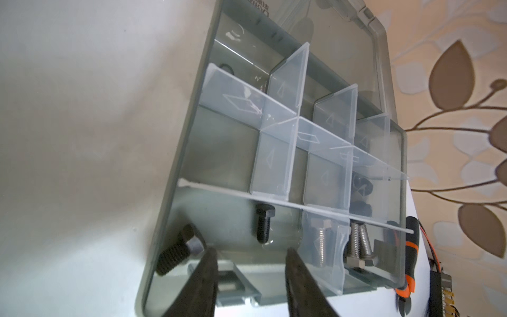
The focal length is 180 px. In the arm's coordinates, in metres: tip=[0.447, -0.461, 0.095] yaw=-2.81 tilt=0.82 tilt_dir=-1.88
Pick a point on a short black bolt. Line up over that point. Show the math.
Short black bolt: pixel (175, 252)
Where the gripper would land: (209, 234)
Error right in the picture ~ -0.029 m
Error up in the picture ~ -0.006 m
Picture right, in the arm's axes = (cos(yaw), sin(yaw)) = (cos(-2.81), sin(-2.81)) = (-0.946, -0.326)
Picture up, in the arm's axes = (-sin(yaw), cos(yaw)) = (0.326, -0.946)
Move = error right * picture right + error up * picture up = -0.029 * (-0.946, -0.326) + (-0.006) * (0.326, -0.946) = (0.025, 0.015) m
New position = tip + move = (0.447, -0.461) + (0.025, 0.015) = (0.472, -0.446) m
Distance to move = sqrt(0.025**2 + 0.015**2) = 0.029 m
Lined up before moving (within 0.02 m)? 0.029 >= 0.02, so no
